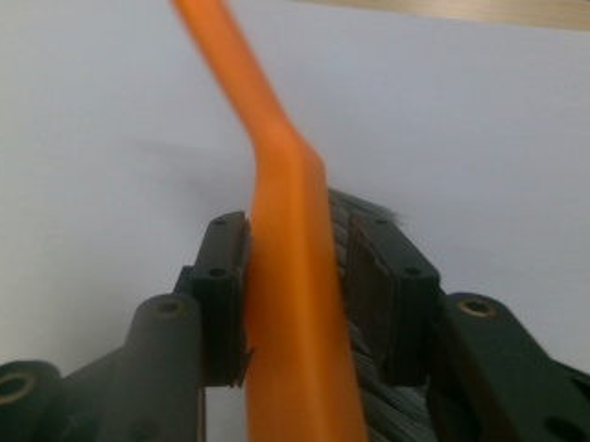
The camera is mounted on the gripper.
Q: Which is nearer in depth, point (430, 83) or the orange brush located at (290, 277)?
A: The orange brush located at (290, 277).
Q: Find the depth of point (104, 330).
A: Approx. 5.9 in.
Q: What distance separates point (13, 273) from the camera?
A: Approx. 6.6 in.
